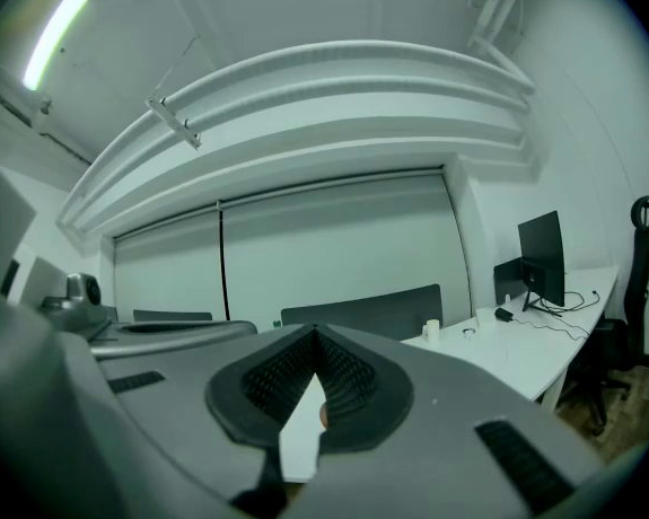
Q1. Need the farther of the point at 182,253 and the point at 208,159 from the camera.
A1. the point at 182,253

Q2. is the point at 332,240 closer than 250 cm to the camera
A2. yes

Q3. What's the distance from my viewpoint to the point at 233,144?
A3. 84 cm

Q4. distance from camera to the point at 325,113?
A4. 82 cm

Q5. If you measured straight from the point at 208,159 to the point at 233,144 with a ruler, what would you get?
A5. 23 cm

Q6. How far away from the viewer does the point at 292,182 sit?
A6. 106 cm

Q7. Could you work out the distance between the point at 332,240 and the point at 292,182?
A7. 48 cm

